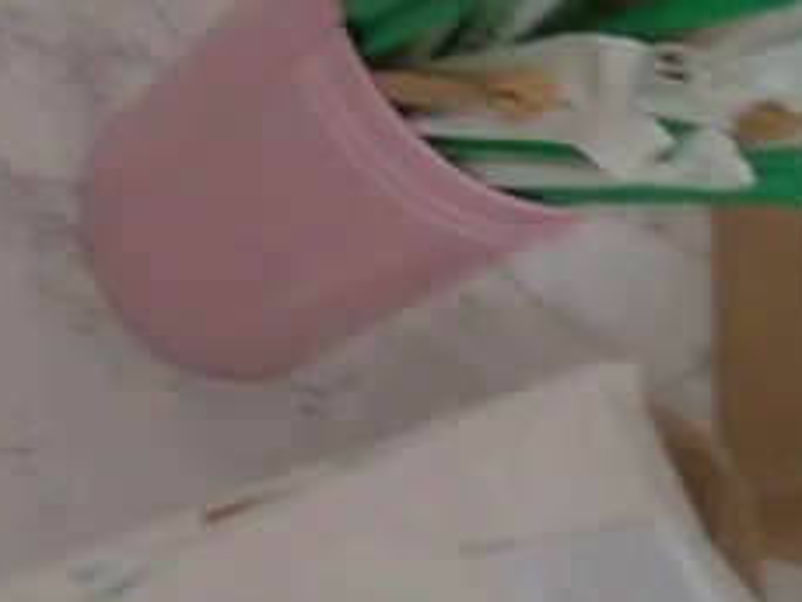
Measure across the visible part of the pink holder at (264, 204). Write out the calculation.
Real span ≈ 9.4 cm
Edges: (187, 53), (385, 316)
Span in pixels = √((385 − 187)² + (316 − 53)²) = 329 px
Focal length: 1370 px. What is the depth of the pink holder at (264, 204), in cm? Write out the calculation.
Distance from the camera = focal length × real span ÷ span in pixels = 1370 × 9.4 ÷ 329 = 39.1 cm
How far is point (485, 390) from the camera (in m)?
0.501
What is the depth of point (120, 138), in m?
0.429
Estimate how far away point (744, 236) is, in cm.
56.4
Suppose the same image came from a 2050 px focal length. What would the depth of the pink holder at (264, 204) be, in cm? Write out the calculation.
Distance from the camera = focal length × real span ÷ span in pixels = 2050 × 9.4 ÷ 329 = 58.6 cm
